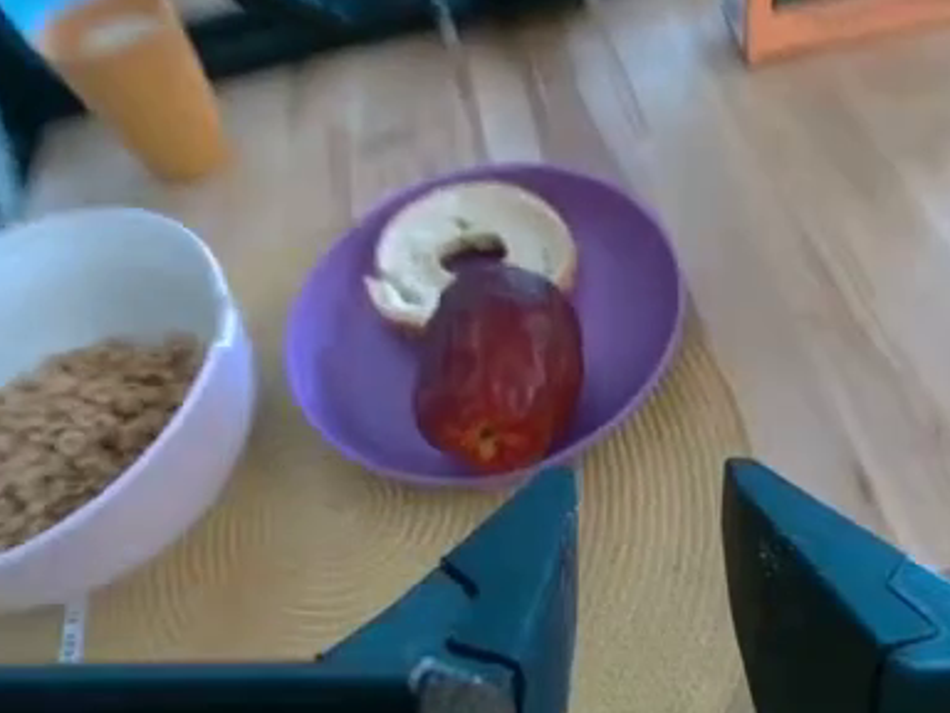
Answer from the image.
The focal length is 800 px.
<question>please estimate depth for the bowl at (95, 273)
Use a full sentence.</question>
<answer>In this image, the depth of the bowl at (95, 273) is roughly 38 centimetres.</answer>
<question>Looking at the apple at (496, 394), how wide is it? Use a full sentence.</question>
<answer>From the image, the width of the apple at (496, 394) is estimated at 7 centimetres.</answer>
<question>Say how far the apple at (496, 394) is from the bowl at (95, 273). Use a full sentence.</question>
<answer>As the crow flies, the apple at (496, 394) to the bowl at (95, 273) is 22 centimetres.</answer>
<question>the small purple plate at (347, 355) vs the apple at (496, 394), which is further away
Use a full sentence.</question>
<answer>Of the small purple plate at (347, 355) and the apple at (496, 394), the one farther from the camera is the small purple plate.</answer>
